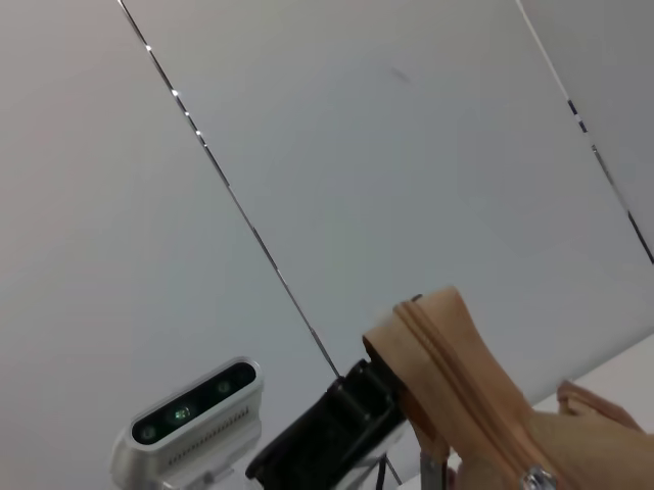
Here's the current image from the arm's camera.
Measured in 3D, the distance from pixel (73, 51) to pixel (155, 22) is 9 centimeters.
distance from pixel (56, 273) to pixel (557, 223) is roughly 58 centimeters
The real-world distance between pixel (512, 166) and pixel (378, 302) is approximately 23 centimeters.
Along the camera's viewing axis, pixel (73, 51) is 67 centimeters out.
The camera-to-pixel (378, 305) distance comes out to 73 centimeters.
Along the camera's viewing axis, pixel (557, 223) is 75 centimeters out.
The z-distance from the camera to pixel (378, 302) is 73 centimeters.
